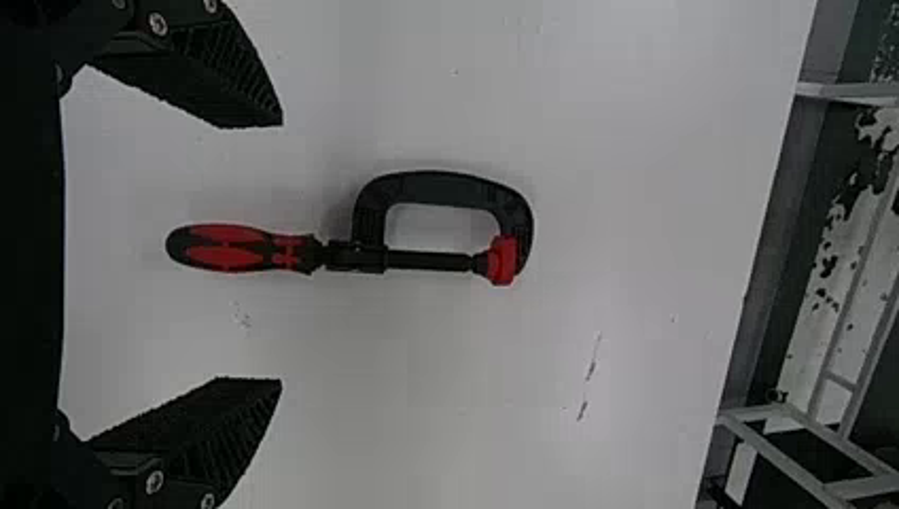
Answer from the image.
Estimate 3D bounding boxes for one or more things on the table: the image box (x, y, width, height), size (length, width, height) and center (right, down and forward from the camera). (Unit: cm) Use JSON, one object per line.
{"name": "red and black clamp", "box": [168, 172, 366, 114], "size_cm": [19.8, 5.9, 3.8], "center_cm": [-4.5, -2.0, 26.2]}

